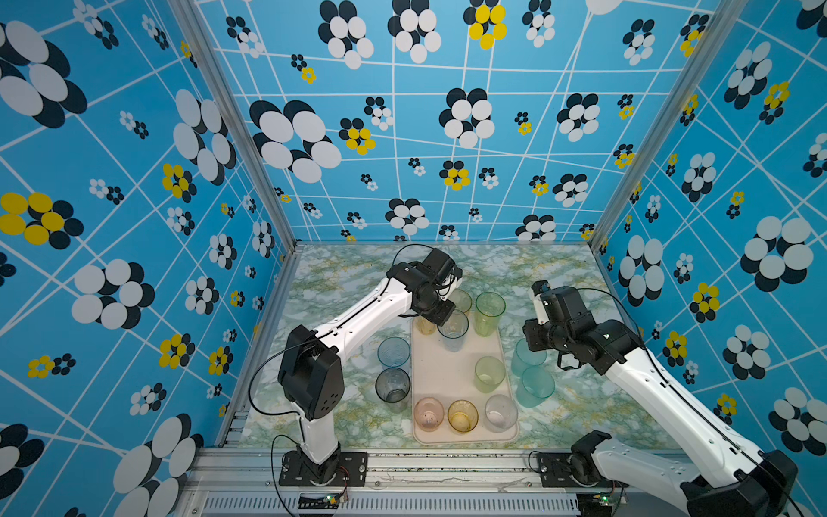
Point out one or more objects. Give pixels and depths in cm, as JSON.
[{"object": "frosted white glass", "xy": [500, 414], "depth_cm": 82.4}, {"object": "frosted pink glass", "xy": [429, 412], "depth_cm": 83.1}, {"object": "olive clear small glass", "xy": [463, 416], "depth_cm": 82.6}, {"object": "green clear glass", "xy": [497, 305], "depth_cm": 90.7}, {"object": "teal glass", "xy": [533, 388], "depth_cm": 86.6}]
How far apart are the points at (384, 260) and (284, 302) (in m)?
0.372
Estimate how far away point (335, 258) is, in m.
1.188
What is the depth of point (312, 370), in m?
0.460
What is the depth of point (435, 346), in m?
0.953
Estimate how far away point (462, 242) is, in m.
1.278
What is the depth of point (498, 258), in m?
1.186
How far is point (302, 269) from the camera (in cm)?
115.7
